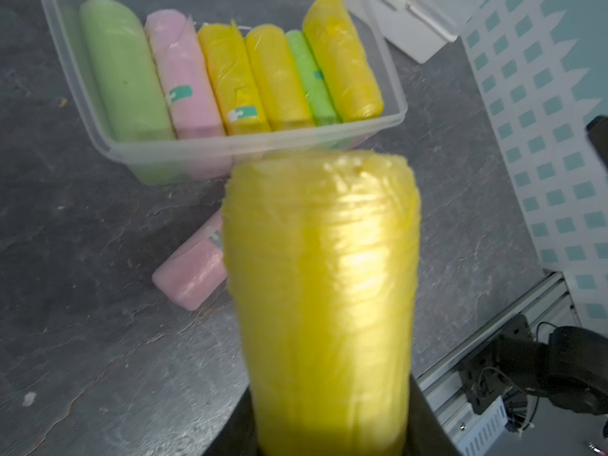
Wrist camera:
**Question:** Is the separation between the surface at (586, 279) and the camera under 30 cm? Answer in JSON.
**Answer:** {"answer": false}

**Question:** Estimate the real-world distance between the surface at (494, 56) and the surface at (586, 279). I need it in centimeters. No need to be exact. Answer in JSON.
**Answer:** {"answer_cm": 53}

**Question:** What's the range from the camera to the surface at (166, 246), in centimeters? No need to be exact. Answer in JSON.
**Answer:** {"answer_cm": 25}

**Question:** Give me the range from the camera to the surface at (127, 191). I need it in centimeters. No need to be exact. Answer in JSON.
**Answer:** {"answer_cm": 25}

